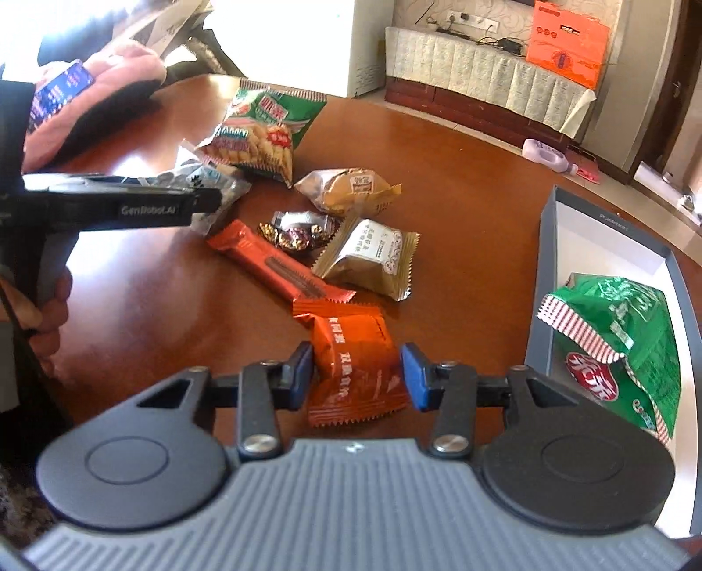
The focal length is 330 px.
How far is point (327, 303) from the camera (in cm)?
13.7
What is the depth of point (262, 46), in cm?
178.4
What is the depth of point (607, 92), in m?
1.335
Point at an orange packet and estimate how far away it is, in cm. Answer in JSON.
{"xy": [355, 374], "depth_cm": 11.7}
